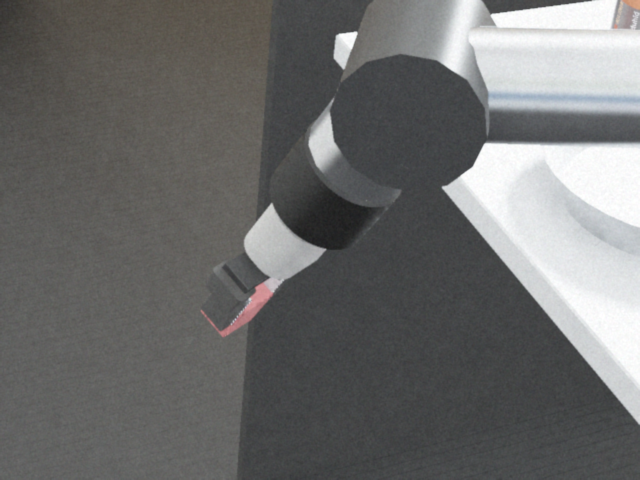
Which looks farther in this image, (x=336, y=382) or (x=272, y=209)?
(x=336, y=382)

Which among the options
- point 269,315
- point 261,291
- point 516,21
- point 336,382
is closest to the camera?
point 261,291

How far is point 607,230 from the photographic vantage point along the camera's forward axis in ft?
3.82

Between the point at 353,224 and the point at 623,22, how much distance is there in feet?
2.08

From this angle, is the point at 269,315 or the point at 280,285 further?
the point at 269,315

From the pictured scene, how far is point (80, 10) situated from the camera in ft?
10.18

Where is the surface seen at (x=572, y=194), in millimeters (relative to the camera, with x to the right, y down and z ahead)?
(212, -38, 1166)

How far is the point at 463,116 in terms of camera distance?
73.2 cm

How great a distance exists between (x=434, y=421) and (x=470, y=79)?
142.2cm

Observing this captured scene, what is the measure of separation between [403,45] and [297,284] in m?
1.10

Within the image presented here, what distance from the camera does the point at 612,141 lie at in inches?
29.76

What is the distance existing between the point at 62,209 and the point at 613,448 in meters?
1.05

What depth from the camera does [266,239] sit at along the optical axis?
2.811 feet

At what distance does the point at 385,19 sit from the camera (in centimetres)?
76.0

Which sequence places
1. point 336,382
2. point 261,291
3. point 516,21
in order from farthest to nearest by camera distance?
point 336,382 > point 516,21 > point 261,291

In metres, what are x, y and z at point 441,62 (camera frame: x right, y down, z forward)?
(0.063, -0.092, 0.716)

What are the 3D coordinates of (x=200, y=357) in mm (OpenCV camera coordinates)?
(-191, 187, 2215)

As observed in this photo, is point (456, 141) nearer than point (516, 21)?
Yes

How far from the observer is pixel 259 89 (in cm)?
289.6

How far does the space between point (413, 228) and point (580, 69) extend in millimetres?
1101

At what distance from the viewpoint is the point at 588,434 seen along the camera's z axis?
7.063ft

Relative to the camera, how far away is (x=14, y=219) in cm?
246.3

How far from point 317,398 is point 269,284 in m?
1.04
